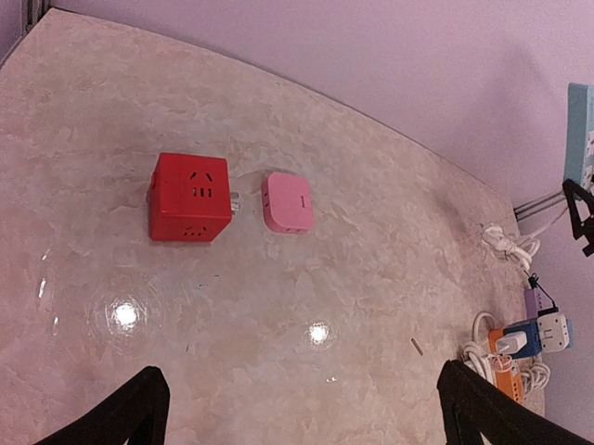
Query: How far am I from the red cube, measured at the fingertips, in centimetres? Answer in a sentence.
Result: The red cube is 18.7 cm away.
